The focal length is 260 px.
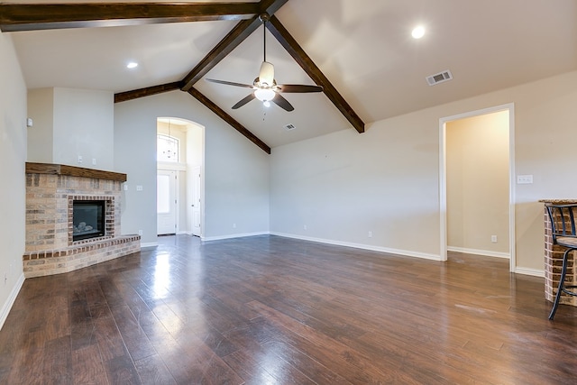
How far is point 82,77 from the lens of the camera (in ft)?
14.1

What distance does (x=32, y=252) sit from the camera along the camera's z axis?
3.85 m

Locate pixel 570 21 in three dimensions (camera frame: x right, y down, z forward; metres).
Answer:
(3.26, -1.98, 3.04)

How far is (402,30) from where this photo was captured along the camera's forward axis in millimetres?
3682

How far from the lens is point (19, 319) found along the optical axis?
2447 millimetres

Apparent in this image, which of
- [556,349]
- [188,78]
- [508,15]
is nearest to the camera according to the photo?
[556,349]

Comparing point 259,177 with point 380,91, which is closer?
point 380,91

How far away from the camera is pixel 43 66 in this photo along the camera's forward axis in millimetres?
3650

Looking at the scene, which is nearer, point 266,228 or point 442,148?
point 442,148

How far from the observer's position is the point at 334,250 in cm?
583

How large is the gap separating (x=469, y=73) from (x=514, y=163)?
1.54 meters

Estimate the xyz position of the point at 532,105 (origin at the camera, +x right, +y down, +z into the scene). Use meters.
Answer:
(3.60, -1.29, 3.89)

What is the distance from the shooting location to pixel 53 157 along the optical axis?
438 cm

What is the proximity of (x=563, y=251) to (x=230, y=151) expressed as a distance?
701cm

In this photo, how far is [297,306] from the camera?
278cm

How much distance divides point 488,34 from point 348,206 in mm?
3911

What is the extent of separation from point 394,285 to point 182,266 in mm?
3311

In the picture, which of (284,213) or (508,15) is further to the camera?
(284,213)

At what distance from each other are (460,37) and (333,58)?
1.85 metres

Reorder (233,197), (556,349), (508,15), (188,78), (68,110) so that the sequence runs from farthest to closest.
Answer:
(233,197) > (188,78) > (68,110) > (508,15) > (556,349)

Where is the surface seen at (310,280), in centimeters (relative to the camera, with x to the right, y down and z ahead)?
(31, 122, 363)

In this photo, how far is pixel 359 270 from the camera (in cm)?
419

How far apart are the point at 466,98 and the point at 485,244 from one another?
290 centimetres
